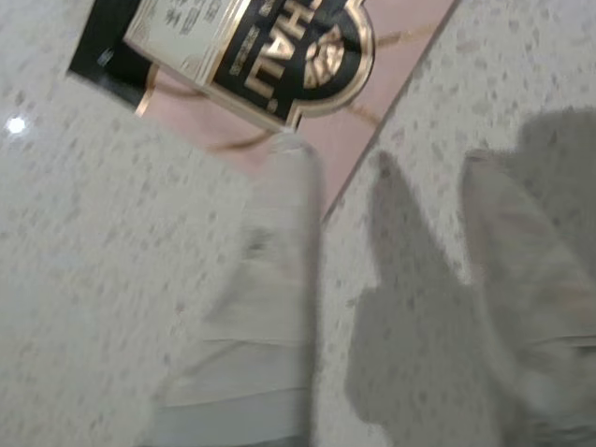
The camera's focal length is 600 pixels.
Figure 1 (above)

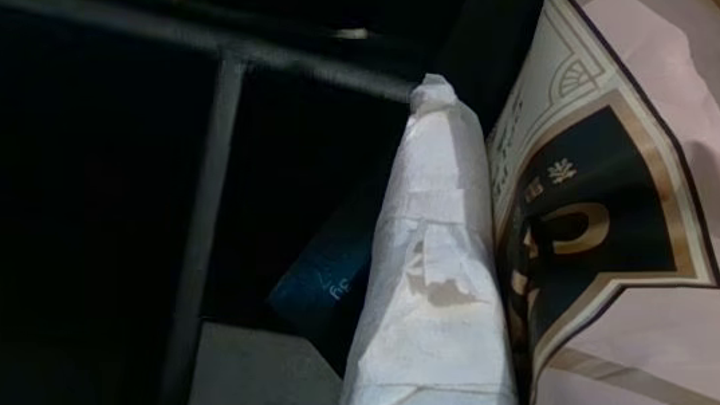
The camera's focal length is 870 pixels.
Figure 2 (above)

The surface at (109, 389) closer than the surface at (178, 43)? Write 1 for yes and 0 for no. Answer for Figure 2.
0
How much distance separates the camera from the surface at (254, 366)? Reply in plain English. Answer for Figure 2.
Looks like 200 millimeters.
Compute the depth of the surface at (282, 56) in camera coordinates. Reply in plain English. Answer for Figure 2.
Looks like 142 millimeters.
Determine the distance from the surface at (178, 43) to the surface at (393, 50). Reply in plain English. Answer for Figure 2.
My estimate is 41 millimeters.
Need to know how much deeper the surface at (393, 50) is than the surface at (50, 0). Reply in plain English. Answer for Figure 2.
Roughly 27 millimeters farther from the camera.
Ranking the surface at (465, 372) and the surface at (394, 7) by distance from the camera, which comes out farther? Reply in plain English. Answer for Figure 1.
Probably the surface at (465, 372).
